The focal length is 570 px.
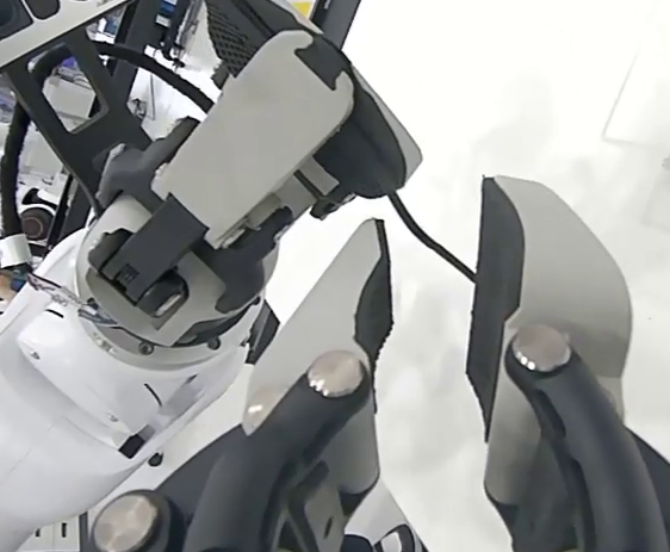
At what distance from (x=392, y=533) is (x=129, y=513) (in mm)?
1092

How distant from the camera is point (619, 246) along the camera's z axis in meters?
0.23

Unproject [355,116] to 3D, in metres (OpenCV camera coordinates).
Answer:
(0.002, -0.031, 0.121)

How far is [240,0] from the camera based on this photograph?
11.6 cm

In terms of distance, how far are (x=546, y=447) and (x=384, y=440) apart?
0.29 m

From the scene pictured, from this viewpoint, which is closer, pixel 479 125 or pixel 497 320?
pixel 497 320

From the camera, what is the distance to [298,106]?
0.374ft

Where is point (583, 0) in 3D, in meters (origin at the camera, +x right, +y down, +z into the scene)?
(0.128, -0.142, 0.280)

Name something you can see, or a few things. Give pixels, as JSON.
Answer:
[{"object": "strap", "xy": [428, 246]}]

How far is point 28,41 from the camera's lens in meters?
0.19

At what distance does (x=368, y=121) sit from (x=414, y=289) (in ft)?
0.81

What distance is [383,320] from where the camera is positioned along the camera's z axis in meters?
0.11

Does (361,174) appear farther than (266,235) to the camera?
No

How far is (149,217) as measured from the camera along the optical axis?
0.465ft

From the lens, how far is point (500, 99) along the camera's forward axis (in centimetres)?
32.4

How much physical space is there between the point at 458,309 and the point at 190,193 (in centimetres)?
21.5

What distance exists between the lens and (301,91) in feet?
0.37

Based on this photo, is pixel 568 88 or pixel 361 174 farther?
pixel 568 88
